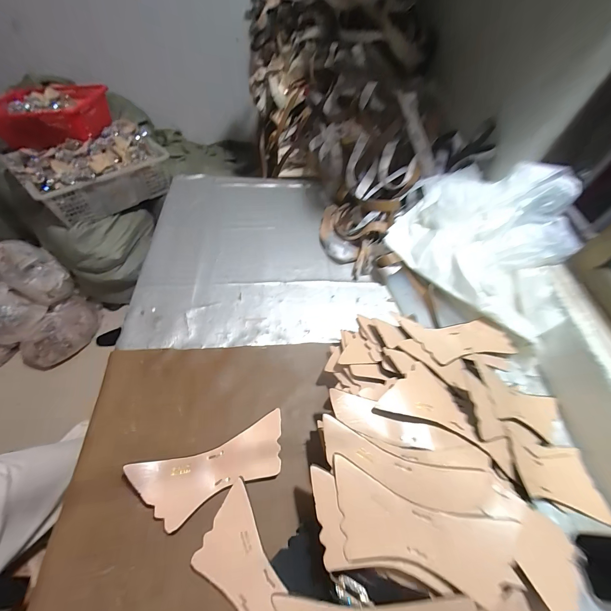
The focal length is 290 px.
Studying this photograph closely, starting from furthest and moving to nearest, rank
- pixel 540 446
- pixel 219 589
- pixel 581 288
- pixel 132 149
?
1. pixel 132 149
2. pixel 581 288
3. pixel 540 446
4. pixel 219 589

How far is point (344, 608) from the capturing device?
0.346 meters

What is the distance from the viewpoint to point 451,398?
0.443 m

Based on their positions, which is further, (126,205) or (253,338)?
(126,205)

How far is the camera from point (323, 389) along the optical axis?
501mm

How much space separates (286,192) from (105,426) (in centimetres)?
67.1

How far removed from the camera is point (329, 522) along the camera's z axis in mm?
351

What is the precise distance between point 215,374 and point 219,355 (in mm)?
35

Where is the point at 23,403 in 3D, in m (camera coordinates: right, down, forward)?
(-1.163, 0.405, 1.192)

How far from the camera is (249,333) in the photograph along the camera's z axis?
55.7 cm

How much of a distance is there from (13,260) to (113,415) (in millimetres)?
1056

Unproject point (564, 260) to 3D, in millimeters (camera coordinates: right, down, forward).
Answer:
(502, -86, 560)

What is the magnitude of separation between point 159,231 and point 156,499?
1.711 feet

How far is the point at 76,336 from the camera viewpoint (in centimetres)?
116.5

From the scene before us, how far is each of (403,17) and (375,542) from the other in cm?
117.3

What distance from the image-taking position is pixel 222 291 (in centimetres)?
60.4

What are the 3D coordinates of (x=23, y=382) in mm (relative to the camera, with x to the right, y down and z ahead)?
(-1167, 318, 1198)

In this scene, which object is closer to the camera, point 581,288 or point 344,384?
point 344,384

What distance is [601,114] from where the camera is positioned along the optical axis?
1.758 feet

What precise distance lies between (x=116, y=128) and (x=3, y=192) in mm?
515

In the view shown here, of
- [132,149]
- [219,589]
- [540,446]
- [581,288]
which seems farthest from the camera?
[132,149]

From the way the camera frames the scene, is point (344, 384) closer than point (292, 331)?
Yes

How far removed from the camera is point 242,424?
466 mm
